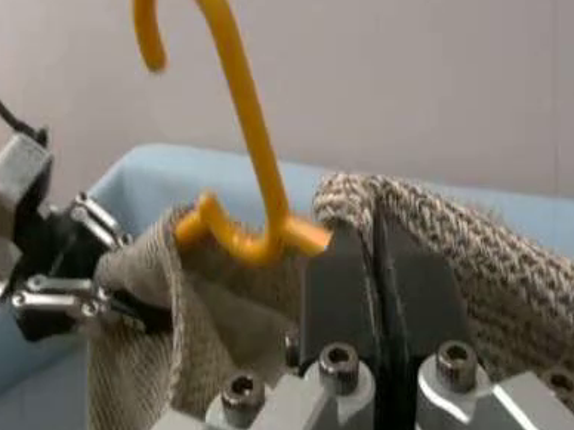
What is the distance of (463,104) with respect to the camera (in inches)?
27.04

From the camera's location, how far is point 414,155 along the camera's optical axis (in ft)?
2.556

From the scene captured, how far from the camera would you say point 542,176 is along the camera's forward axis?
2.056ft

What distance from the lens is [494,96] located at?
64.8 centimetres

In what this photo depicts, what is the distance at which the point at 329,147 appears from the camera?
0.929m

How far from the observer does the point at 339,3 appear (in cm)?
81.2

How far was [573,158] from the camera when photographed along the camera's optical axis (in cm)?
58.9

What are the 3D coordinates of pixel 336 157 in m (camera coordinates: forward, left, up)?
(0.920, -0.097, 0.082)

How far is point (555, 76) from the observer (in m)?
0.579

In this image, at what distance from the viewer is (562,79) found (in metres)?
0.573

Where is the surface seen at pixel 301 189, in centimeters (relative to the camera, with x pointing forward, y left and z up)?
(87.2, -2.7, 3.3)

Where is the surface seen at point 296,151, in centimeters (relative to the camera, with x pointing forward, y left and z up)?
(100.8, -2.2, 9.8)
